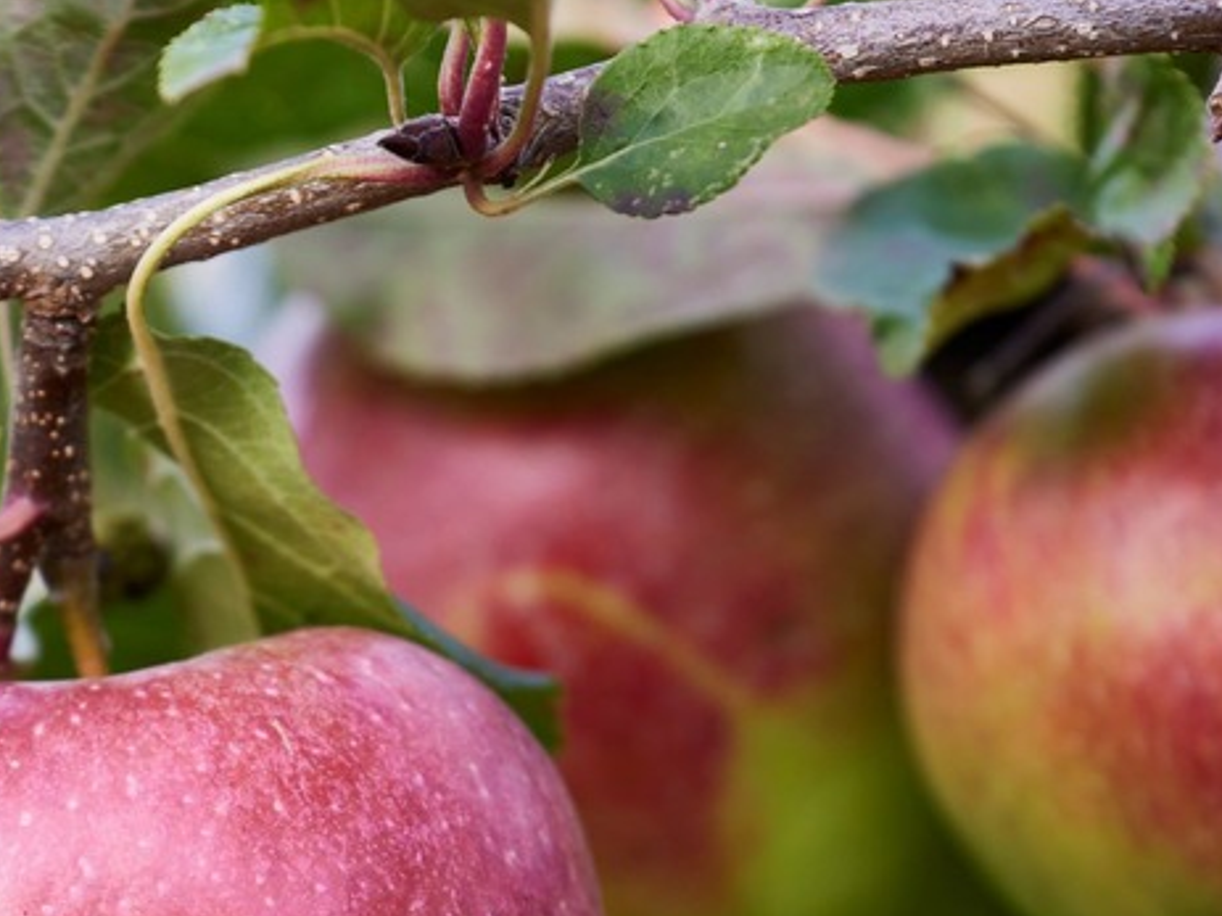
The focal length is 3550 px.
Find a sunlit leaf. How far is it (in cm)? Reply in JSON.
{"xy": [695, 117], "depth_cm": 27.9}
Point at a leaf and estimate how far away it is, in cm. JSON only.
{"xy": [579, 265], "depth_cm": 41.4}
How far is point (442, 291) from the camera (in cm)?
41.9
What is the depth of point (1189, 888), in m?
0.386
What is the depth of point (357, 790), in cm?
31.0
